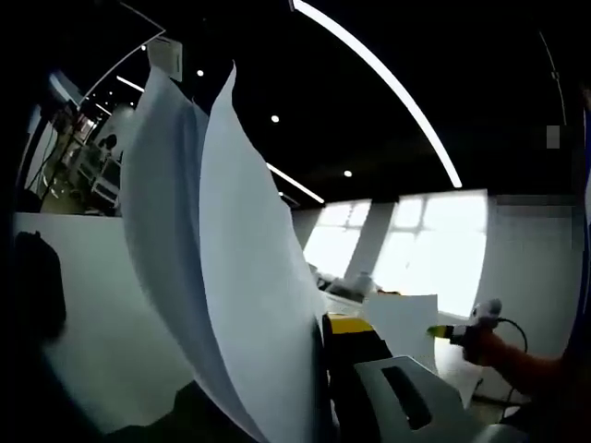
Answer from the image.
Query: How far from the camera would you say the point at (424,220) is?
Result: 280.2cm
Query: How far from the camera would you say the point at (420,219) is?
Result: 286.3cm
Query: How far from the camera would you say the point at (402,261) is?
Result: 277.8cm
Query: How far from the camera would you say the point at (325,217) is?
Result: 507.6cm
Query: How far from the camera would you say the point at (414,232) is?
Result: 285.7cm
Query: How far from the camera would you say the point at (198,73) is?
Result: 190.9cm
